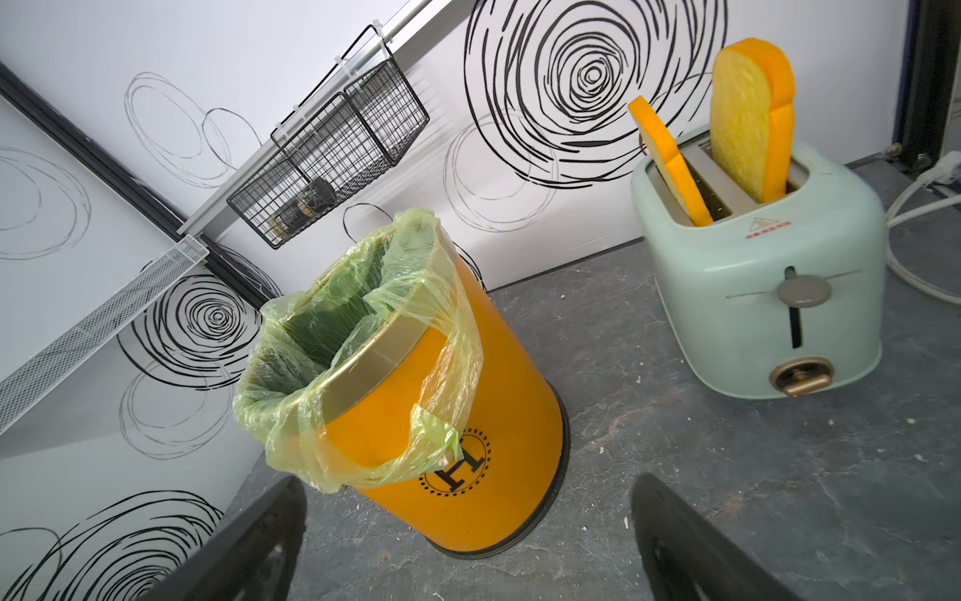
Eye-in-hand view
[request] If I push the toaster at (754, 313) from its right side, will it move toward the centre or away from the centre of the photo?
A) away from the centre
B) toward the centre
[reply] B
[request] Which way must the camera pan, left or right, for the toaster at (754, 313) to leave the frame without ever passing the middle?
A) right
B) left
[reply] B
